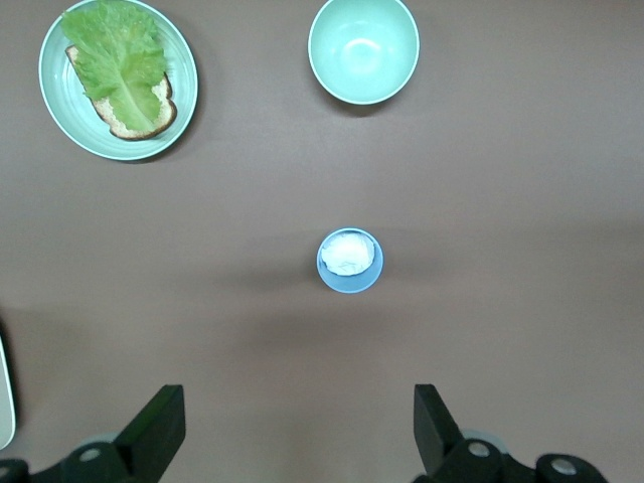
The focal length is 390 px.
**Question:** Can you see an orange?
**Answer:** nope

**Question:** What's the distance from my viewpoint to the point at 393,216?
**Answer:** about 560 mm

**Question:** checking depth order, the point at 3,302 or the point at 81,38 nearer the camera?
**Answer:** the point at 81,38

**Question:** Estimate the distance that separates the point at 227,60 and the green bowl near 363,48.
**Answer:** about 182 mm

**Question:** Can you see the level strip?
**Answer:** nope

